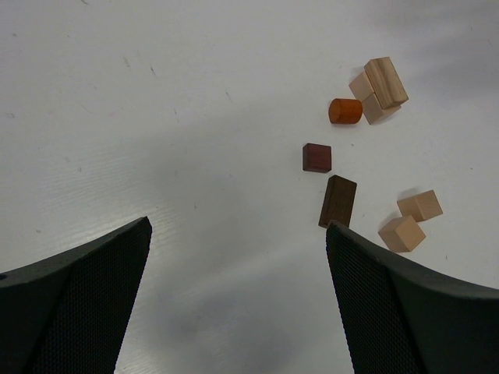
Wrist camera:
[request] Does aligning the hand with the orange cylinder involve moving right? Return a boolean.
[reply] true
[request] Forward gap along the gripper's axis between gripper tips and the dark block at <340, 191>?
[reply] around 13.3cm
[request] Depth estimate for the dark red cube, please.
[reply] around 34.1cm
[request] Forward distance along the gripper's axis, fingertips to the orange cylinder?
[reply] around 21.2cm
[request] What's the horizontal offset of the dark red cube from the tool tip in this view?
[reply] right by 7.9cm
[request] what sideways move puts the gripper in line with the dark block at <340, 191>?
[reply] right by 10.6cm
